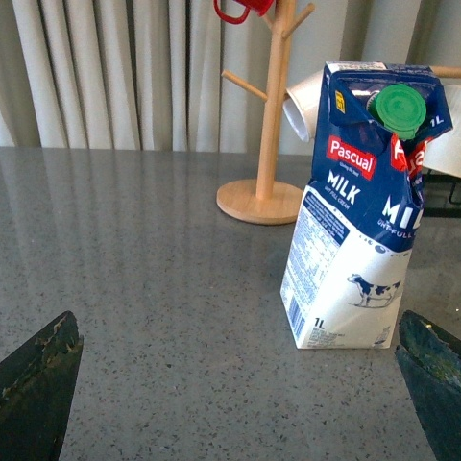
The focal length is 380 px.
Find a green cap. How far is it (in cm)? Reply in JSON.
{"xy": [400, 106], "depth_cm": 21.8}
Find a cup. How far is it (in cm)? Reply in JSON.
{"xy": [457, 154], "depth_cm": 44.5}
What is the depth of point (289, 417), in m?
0.246
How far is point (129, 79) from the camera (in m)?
0.663
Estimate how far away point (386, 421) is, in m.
0.246
